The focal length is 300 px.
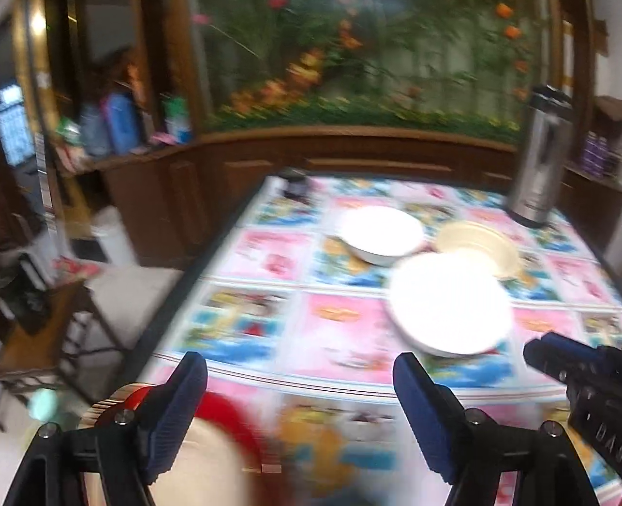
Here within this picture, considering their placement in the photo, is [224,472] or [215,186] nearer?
[224,472]

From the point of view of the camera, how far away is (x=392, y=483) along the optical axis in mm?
194

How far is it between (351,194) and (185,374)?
593 mm

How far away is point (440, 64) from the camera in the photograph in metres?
1.069

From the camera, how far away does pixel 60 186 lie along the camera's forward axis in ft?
4.918

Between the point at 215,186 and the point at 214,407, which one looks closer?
the point at 214,407

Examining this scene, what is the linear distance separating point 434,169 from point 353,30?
0.730m

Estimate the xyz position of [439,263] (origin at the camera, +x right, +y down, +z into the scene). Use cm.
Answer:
(16.5, 1.1, 35.7)

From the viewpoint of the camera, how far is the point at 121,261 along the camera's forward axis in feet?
5.594

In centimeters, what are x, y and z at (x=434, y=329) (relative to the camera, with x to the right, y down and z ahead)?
(15.1, 9.1, 33.4)

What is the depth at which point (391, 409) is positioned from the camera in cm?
25.6

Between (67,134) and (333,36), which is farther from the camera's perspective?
(67,134)

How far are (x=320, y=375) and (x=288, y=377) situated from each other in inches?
1.34

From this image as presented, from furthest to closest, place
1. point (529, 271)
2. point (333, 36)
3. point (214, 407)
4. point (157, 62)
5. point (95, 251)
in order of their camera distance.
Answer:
point (95, 251), point (157, 62), point (333, 36), point (529, 271), point (214, 407)

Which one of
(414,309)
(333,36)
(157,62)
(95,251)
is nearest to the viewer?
(414,309)

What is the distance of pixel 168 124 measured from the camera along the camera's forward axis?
1333 millimetres

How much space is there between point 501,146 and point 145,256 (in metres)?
2.066

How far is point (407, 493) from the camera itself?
0.184 meters

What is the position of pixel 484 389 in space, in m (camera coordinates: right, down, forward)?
(0.191, 0.143, 0.259)

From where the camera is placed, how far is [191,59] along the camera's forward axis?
44.75 inches

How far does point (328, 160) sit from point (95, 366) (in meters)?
1.477

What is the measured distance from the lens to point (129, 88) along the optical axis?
50.79 inches

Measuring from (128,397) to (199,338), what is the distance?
12.8 cm
